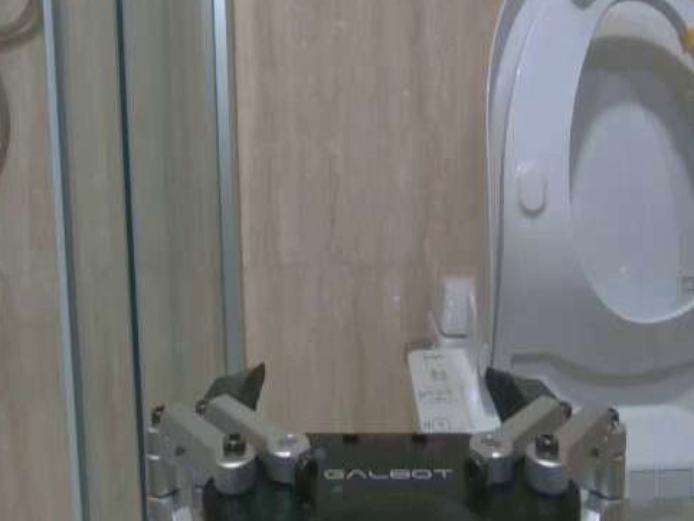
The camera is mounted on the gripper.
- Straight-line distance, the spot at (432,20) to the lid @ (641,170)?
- 442 millimeters
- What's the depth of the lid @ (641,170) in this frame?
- 631 millimeters
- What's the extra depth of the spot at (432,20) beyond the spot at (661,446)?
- 343 millimeters
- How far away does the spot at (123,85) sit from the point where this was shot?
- 510 millimeters
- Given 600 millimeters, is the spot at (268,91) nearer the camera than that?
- nope
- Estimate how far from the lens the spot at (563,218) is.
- 543 millimeters
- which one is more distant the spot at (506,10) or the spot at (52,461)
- the spot at (52,461)
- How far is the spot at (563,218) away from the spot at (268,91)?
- 586 millimeters
